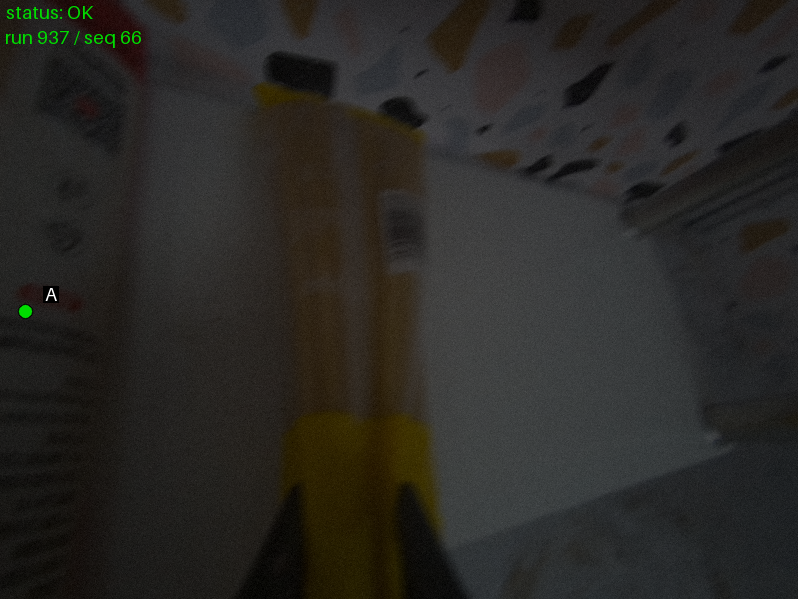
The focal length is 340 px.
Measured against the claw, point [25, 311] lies left.
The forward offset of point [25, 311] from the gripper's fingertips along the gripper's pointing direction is 0.016 m.
